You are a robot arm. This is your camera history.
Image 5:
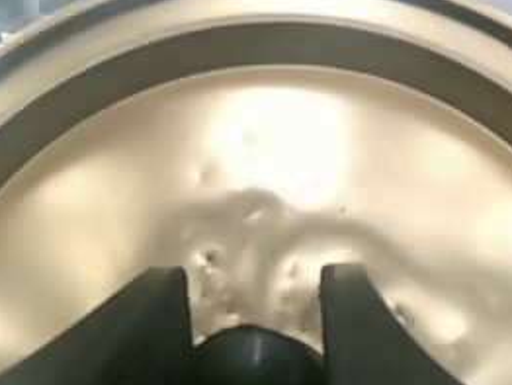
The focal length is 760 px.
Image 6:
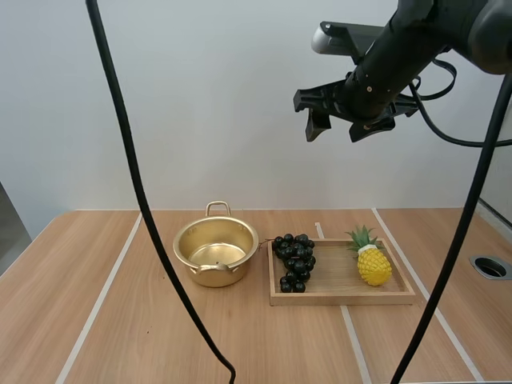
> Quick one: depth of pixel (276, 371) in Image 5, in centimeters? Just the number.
11.9
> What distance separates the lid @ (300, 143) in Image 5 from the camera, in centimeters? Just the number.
14.9
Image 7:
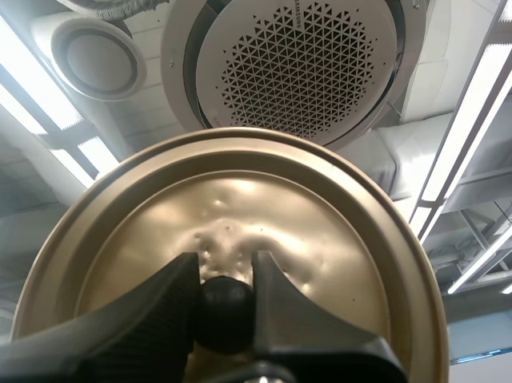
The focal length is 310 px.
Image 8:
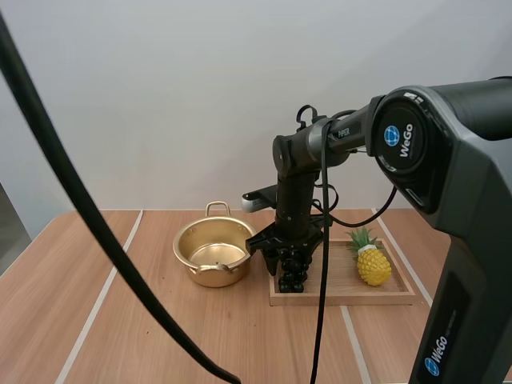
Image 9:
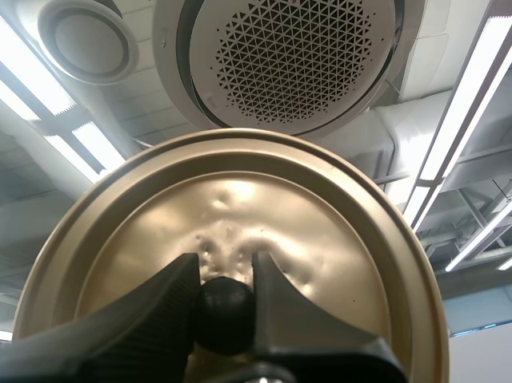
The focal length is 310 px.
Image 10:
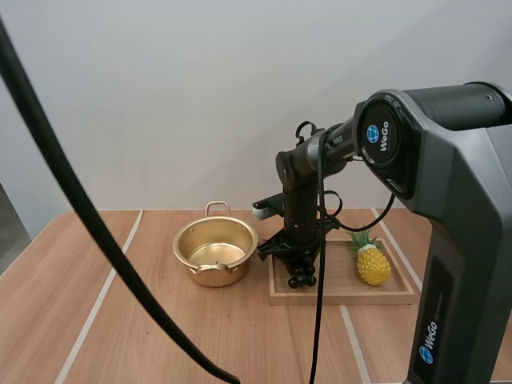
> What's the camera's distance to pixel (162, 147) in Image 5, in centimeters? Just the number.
15.2
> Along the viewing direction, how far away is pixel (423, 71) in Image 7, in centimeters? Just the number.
169.7
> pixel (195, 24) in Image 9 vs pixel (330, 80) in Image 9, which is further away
pixel (330, 80) in Image 9
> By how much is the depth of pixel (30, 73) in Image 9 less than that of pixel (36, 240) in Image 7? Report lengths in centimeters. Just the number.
111.2
